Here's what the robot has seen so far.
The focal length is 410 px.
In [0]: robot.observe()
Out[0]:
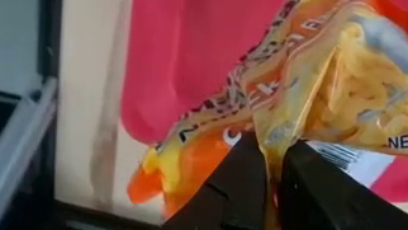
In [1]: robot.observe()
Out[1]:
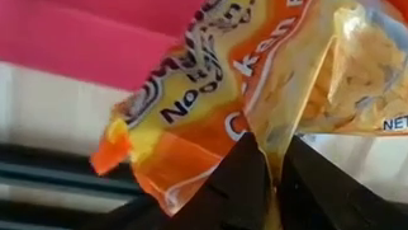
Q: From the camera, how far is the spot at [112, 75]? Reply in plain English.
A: From the lens, the spot at [112, 75] is about 27.2 centimeters away.
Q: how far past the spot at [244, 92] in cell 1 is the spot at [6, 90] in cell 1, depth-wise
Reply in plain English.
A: The difference in camera distance, the spot at [6, 90] in cell 1 minus the spot at [244, 92] in cell 1, is 18.0 centimeters.
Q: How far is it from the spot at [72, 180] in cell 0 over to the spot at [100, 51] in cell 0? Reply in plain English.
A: The distance of the spot at [72, 180] in cell 0 from the spot at [100, 51] in cell 0 is about 11.6 centimeters.
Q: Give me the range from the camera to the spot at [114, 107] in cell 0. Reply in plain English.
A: The image puts the spot at [114, 107] in cell 0 at a depth of 33.2 centimeters.
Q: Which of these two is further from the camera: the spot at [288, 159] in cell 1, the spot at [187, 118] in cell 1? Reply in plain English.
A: Between the spot at [288, 159] in cell 1 and the spot at [187, 118] in cell 1, the greater distance from the camera belongs to the spot at [187, 118] in cell 1.
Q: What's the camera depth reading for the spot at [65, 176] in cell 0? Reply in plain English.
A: The spot at [65, 176] in cell 0 lies at roughly 36.2 centimeters from the camera.
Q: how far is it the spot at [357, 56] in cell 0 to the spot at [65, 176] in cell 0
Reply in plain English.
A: Straight-line distance, the spot at [357, 56] in cell 0 to the spot at [65, 176] in cell 0: 31.3 centimeters.
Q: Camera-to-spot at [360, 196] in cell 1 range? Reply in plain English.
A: Relative to the camera, the spot at [360, 196] in cell 1 sits at a depth of 6.9 centimeters.
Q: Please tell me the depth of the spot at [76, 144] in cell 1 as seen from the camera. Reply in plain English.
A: The image puts the spot at [76, 144] in cell 1 at a depth of 30.8 centimeters.
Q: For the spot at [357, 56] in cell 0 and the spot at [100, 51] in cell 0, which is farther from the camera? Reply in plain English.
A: Seen from the camera, of the spot at [357, 56] in cell 0 and the spot at [100, 51] in cell 0 the further one is the spot at [100, 51] in cell 0.
